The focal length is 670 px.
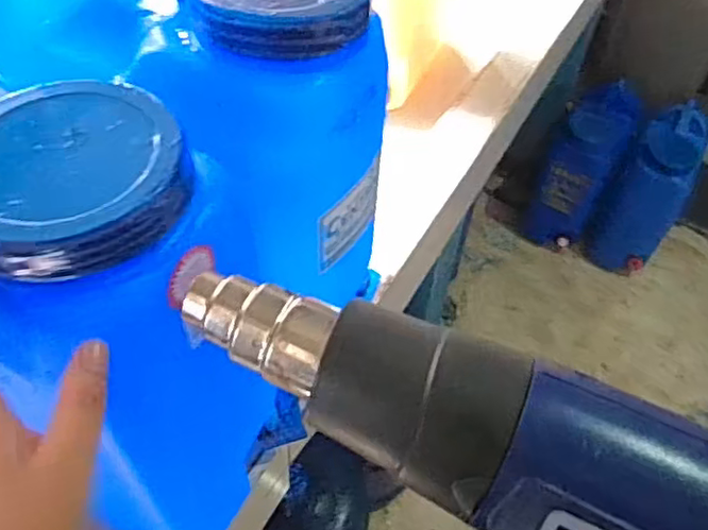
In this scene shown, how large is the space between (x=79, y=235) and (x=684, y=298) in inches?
71.50

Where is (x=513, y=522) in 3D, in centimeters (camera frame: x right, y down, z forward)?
(5.4, 8.6, 22.4)

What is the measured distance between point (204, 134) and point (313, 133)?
2.98 inches

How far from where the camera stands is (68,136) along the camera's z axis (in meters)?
0.350

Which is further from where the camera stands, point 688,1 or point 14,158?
point 688,1

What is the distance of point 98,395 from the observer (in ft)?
0.955

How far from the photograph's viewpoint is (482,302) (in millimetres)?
1802

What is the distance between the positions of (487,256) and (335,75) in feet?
4.916

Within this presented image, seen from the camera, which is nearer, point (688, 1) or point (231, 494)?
point (231, 494)

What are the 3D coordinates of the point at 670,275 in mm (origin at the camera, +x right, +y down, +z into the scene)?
(893, 30, 1867)

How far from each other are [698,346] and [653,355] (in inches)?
4.52

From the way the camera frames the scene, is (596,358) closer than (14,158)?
No

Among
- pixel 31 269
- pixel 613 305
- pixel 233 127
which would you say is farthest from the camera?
pixel 613 305

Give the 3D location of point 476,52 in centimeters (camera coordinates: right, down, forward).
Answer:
(22.9, -39.6, 123.6)

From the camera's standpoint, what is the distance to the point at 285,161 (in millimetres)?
489

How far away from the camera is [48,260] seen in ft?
1.105

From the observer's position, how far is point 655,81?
5.826 ft

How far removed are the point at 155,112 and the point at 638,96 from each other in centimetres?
171.1

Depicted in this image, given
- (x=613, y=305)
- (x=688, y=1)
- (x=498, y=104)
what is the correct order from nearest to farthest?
(x=498, y=104) < (x=688, y=1) < (x=613, y=305)

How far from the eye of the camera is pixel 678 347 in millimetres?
1709

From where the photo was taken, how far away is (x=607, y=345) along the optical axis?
1765 mm

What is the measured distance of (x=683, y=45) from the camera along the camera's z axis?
5.504 ft

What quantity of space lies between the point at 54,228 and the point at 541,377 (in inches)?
9.38
